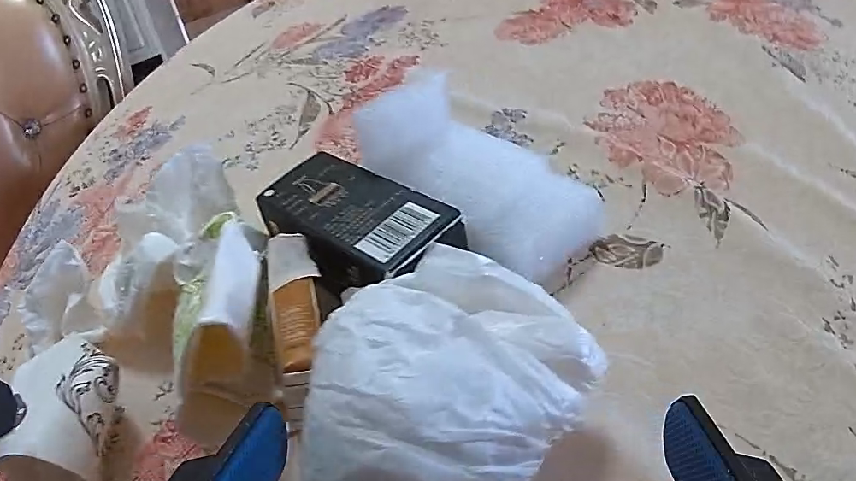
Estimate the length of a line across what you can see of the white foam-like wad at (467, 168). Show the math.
Physical size ≈ 10.3 cm
Opposite edges: (375, 98), (578, 254)
Apparent size = √((578 − 375)² + (254 − 98)²) = 256 px
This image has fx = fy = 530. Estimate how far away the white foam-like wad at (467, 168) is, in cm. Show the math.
Distance = focal length × physical size ÷ apparent size = 530 × 10.3 ÷ 256 = 21.3 cm
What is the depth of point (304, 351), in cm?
14.5
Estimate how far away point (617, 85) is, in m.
0.312
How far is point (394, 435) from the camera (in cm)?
10.9
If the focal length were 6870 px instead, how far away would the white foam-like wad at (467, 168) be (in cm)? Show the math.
Distance = focal length × physical size ÷ apparent size = 6870 × 10.3 ÷ 256 = 276.4 cm
